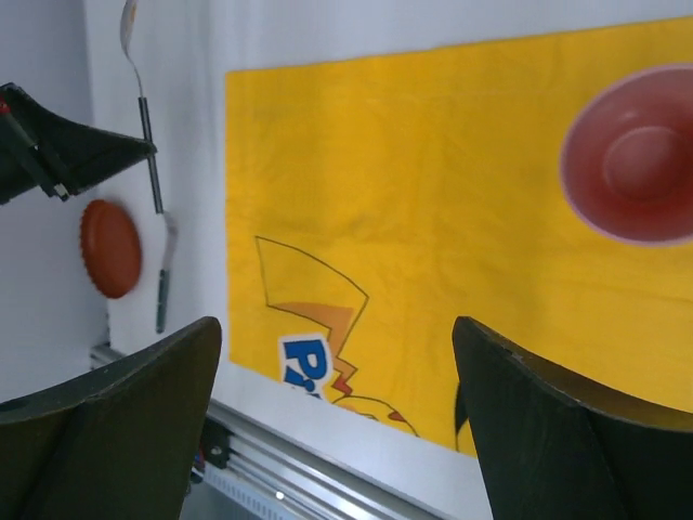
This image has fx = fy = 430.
The 3D distance between the point at (x=623, y=163) and the point at (x=78, y=163) comes to 451 millimetres.
Between the point at (x=534, y=263) and the point at (x=131, y=298), the greater distance from the camera belongs to the point at (x=131, y=298).
The camera sees the point at (x=406, y=426) at a depth of 460 millimetres.
Along the camera's viewing axis, the point at (x=518, y=237) is 365 millimetres out.
